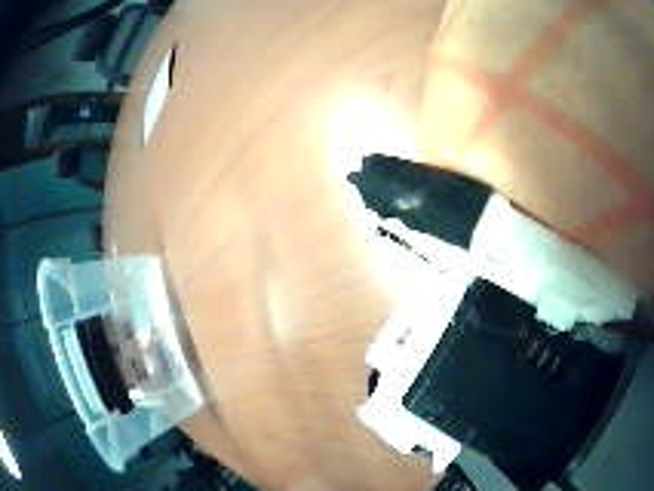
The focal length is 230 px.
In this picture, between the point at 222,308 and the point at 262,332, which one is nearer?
the point at 262,332

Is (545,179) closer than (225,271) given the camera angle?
Yes

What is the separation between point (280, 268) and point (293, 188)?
4.7 cm

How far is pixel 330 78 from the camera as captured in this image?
0.11 meters

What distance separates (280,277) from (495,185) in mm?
120

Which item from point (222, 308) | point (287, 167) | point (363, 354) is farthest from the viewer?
point (222, 308)

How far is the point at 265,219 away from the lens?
14.3 centimetres

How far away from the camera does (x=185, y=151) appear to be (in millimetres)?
214

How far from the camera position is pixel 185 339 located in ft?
0.88

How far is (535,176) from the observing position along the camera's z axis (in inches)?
2.42

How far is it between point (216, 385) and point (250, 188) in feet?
0.77

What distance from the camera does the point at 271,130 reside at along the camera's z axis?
13.5cm

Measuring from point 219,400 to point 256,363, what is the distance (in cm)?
14.5

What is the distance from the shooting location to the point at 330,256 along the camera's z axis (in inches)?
4.57

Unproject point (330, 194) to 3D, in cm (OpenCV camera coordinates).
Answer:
(0.1, -2.5, 11.3)

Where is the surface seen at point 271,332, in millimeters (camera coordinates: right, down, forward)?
(-39, 59, 151)

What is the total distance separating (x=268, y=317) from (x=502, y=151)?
157 mm

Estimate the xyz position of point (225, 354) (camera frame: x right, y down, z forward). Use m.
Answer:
(-0.101, 0.101, 0.200)

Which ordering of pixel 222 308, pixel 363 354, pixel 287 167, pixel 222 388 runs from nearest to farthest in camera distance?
1. pixel 363 354
2. pixel 287 167
3. pixel 222 308
4. pixel 222 388

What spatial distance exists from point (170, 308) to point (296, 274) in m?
0.27

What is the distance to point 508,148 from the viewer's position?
2.62 inches

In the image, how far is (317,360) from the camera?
12.8 centimetres

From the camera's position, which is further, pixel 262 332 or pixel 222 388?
pixel 222 388
